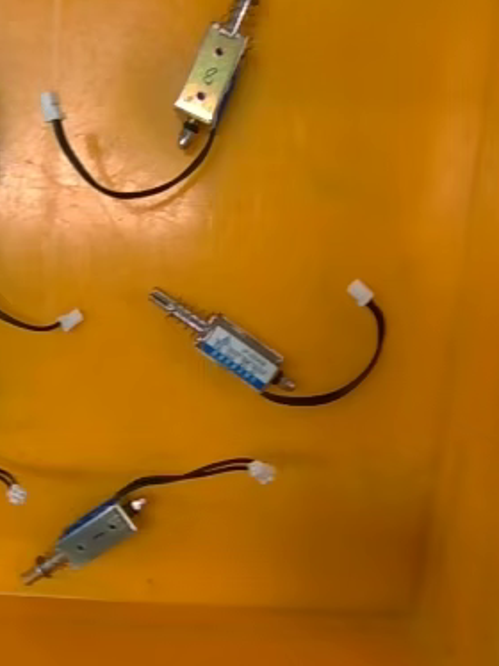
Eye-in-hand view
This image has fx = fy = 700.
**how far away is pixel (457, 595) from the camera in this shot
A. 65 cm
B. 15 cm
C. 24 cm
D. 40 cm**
C.

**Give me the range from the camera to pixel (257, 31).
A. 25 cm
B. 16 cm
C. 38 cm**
A.

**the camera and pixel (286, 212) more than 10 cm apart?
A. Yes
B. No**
A.

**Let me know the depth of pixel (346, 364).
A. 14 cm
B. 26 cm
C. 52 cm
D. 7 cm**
B.

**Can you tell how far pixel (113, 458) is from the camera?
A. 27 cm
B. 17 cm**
A.

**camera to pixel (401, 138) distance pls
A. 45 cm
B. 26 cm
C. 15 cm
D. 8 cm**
B.

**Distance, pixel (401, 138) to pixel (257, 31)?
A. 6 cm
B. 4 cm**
A.

